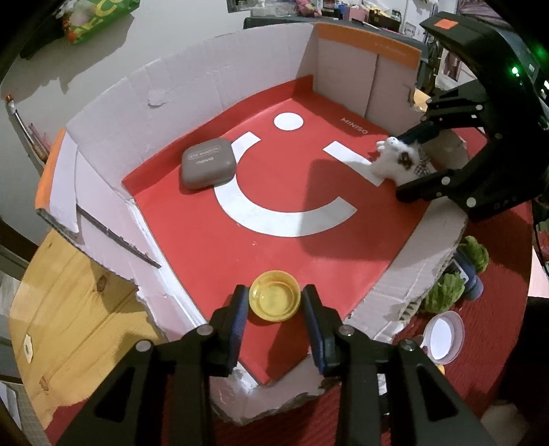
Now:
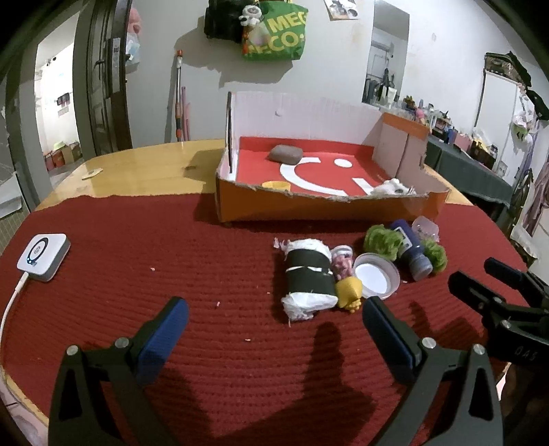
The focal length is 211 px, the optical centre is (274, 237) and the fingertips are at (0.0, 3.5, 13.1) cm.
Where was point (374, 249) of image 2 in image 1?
[440, 311]
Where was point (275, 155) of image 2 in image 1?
[195, 181]
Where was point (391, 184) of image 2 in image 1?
[391, 150]
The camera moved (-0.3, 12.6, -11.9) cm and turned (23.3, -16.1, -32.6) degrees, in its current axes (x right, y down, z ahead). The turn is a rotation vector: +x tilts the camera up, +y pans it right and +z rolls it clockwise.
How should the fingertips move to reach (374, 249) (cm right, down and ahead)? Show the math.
In image 1: (440, 311)
Lens distortion: too large to triangulate
Estimated depth ≈ 15.8 cm
Right of the camera ≈ 8.1 cm
Down from the camera ≈ 1.0 cm
Offset = (right, down, depth) − fingertips = (8.1, 1.0, 15.8) − (0.0, 3.5, 13.1) = (8.1, -2.5, 2.7) cm
Between the fingers? no
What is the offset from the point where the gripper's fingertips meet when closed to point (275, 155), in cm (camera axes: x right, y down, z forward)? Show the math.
In image 1: (195, 181)
Lens distortion: small
Corrected for the turn = (195, 181) rotated by (-23.3, 16.1, 32.6) degrees = (273, 250)
Parallax in y = 250 − 155 = 95 px
Pixels from centre = 250 − 237 = 13 px
Depth = (focal length × move down − pixels from centre × move ahead) / parallax = (211 × 12.6 − 13 × (-11.9)) / 95 = (2658.6 − (-154.7)) / 95 = 2813.3 / 95 = 29.6 cm
Right of the camera ≈ 0.0 cm
Down from the camera ≈ -12.2 cm
Offset = (right, down, depth) − fingertips = (0.0, -12.2, 29.6) − (0.0, 3.5, 13.1) = (0.0, -15.7, 16.5) cm
Between the fingers? no
